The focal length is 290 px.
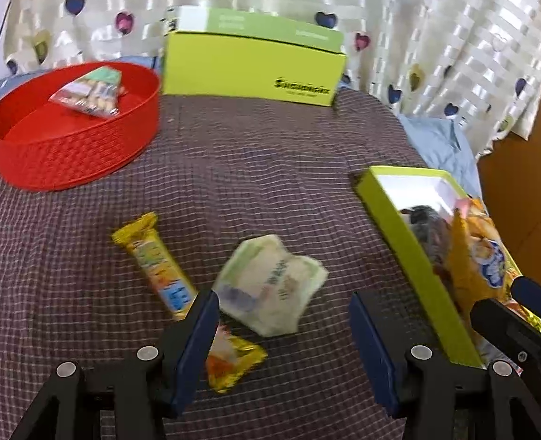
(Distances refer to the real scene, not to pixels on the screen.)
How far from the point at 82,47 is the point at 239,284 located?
567 millimetres

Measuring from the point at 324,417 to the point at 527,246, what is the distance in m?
0.949

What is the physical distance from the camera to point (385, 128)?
0.437 m

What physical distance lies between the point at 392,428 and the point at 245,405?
0.106m

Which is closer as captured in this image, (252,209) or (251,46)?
(252,209)

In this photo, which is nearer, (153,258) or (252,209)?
(153,258)

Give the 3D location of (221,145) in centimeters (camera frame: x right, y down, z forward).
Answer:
(-5.3, -8.0, 30.3)

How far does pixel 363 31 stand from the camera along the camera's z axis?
1.685 ft

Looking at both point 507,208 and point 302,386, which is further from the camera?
point 507,208

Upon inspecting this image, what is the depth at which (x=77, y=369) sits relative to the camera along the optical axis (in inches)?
2.45

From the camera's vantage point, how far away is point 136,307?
0.574 feet

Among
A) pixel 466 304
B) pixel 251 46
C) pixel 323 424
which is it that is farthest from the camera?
pixel 251 46

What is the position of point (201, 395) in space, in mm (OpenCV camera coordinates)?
(-43, 106, 150)

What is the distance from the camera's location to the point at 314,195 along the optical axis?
288 millimetres

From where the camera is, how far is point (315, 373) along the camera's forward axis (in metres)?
0.174

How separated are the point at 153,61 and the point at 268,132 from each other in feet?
1.034

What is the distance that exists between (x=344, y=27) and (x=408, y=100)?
27.7 cm

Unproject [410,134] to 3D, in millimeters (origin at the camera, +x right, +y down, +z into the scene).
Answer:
(329, -203, 611)

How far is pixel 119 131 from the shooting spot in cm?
22.4

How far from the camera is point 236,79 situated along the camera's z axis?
377mm

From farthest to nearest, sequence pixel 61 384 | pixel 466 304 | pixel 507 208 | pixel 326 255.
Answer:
pixel 507 208, pixel 326 255, pixel 466 304, pixel 61 384

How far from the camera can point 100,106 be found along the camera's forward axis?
27.3 centimetres

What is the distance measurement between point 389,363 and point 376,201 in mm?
225
